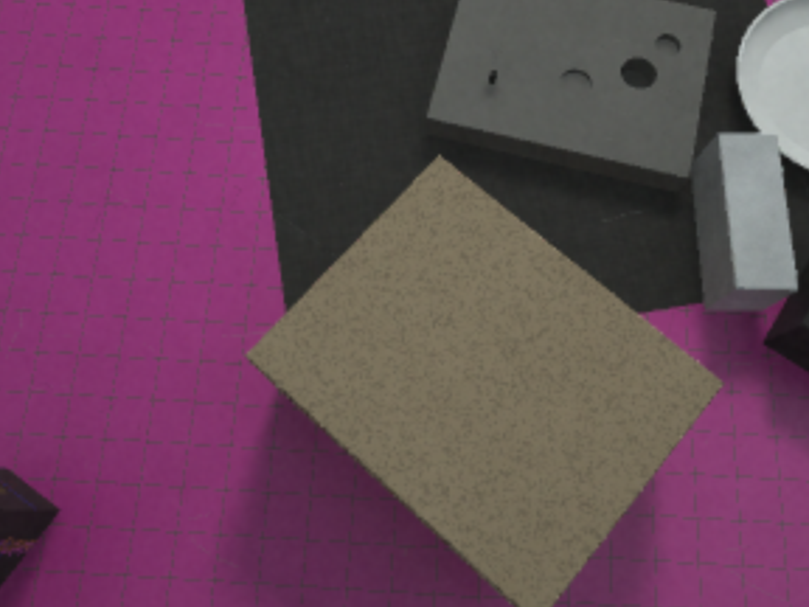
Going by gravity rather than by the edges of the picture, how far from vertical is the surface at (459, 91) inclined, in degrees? 90 degrees.
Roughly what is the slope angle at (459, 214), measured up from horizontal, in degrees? 0 degrees.
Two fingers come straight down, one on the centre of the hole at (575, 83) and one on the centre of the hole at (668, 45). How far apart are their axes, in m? 0.065 m.
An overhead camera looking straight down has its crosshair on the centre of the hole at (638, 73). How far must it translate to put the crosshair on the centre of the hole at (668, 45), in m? 0.028 m.
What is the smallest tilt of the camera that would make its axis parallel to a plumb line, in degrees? 16 degrees.
